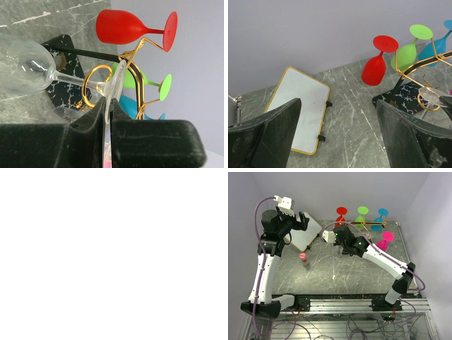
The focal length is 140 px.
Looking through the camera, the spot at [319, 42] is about 58.7 centimetres away.
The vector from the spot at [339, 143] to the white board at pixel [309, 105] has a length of 18.8 centimetres.
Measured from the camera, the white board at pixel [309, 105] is 54.5 centimetres away.
